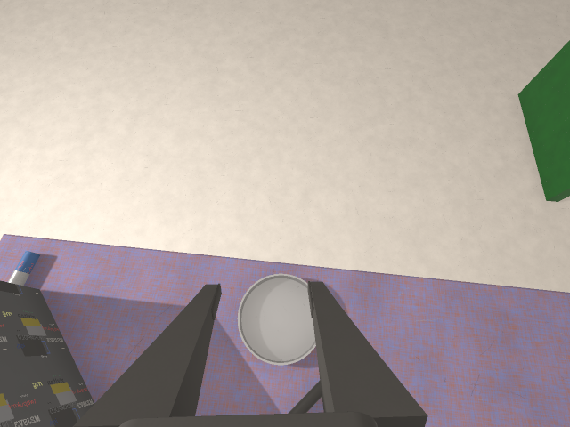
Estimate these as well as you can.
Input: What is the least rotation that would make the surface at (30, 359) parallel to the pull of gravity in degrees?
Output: 0
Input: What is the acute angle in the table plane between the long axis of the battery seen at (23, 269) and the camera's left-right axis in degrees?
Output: 78
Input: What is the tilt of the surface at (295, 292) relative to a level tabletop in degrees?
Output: 0
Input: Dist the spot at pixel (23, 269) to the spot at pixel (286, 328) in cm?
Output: 29.6
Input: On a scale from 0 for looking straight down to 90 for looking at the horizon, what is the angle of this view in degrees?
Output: 23
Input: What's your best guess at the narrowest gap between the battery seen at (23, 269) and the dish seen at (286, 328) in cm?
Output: 24.0
